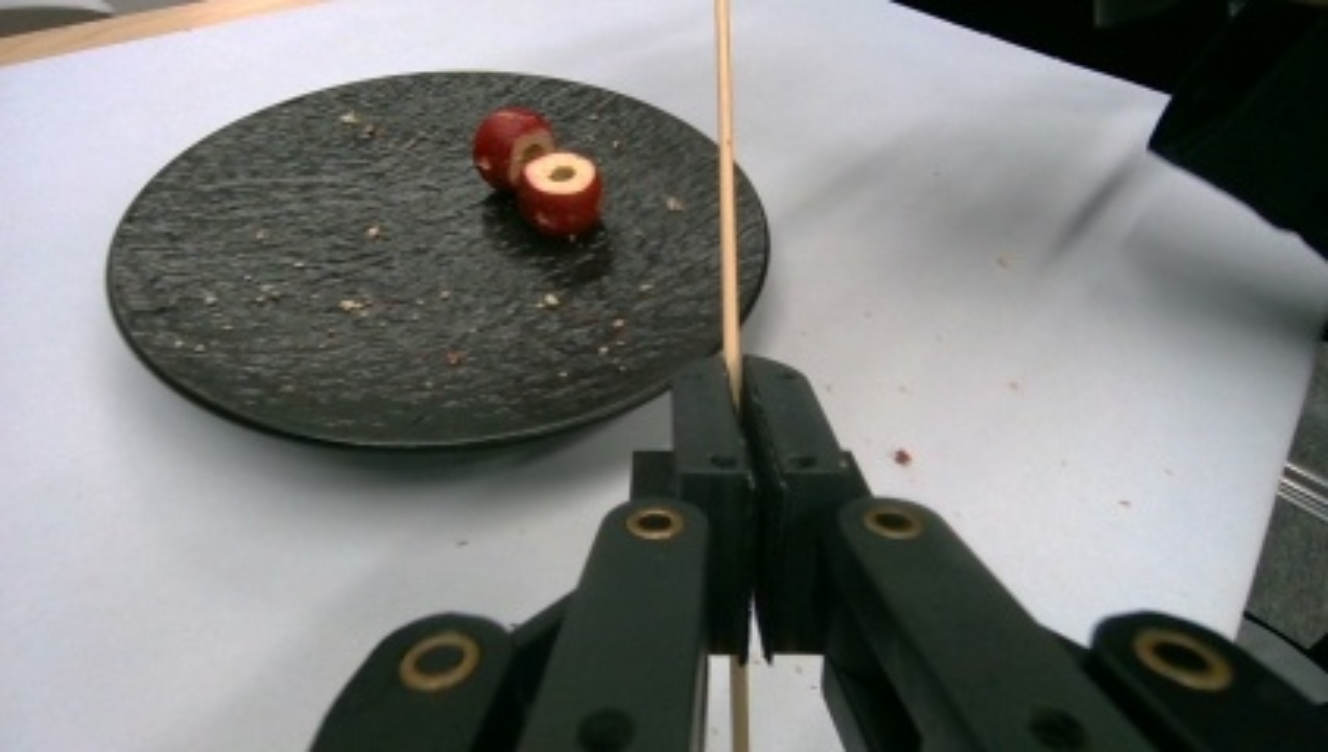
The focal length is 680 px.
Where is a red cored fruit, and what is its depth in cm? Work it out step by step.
Pixel: (515, 133)
Endpoints: (479, 173), (537, 115)
Size in the image = √((537 - 479)² + (173 - 115)²) = 82 px
Physical size ≈ 3.0 cm
Depth = focal length × physical size / size in the image = 680 × 3.0 / 82 = 24.9 cm
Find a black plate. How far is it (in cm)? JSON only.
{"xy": [349, 302], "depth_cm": 21.2}
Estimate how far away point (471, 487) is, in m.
0.183
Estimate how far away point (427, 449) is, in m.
0.164
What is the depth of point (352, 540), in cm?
17.0
